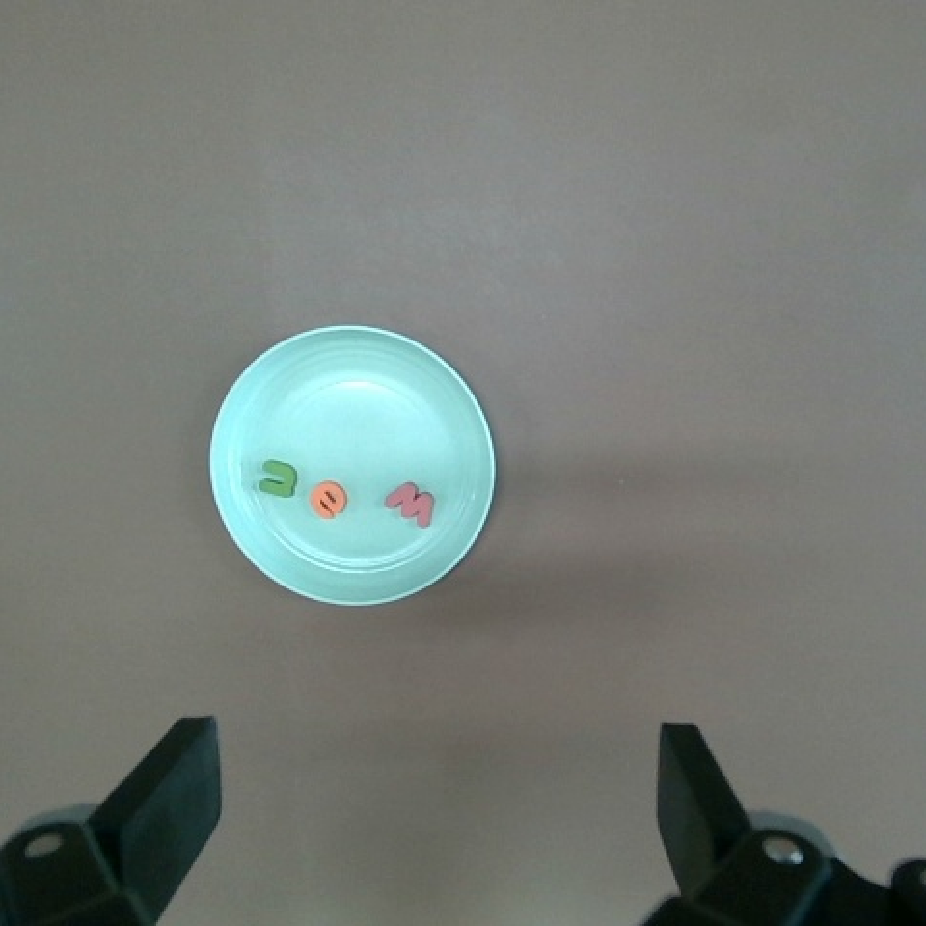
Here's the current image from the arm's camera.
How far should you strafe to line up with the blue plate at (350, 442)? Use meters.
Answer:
0.090 meters left
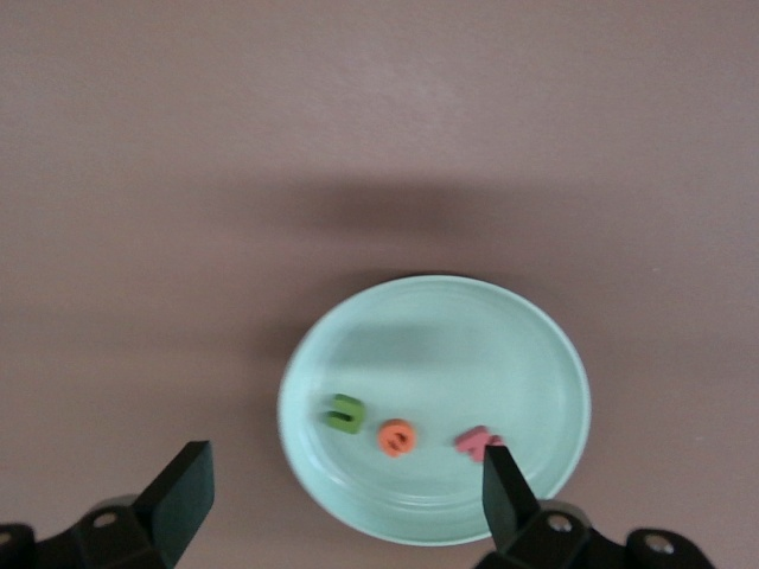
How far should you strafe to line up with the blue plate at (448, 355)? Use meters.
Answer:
0.056 meters right
